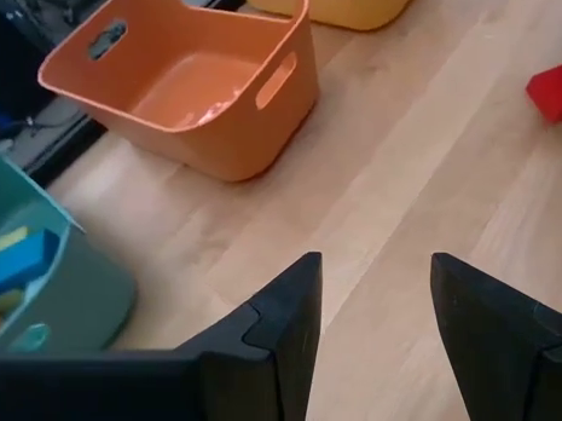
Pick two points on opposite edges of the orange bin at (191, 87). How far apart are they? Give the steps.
Physical span ≈ 22.0 cm
Opposite edges: (37, 76), (317, 89)
Span in the image = √((317 - 37)² + (89 - 76)²) = 280 px
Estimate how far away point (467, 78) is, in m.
0.302
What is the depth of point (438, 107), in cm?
29.5
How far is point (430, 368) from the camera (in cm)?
20.6
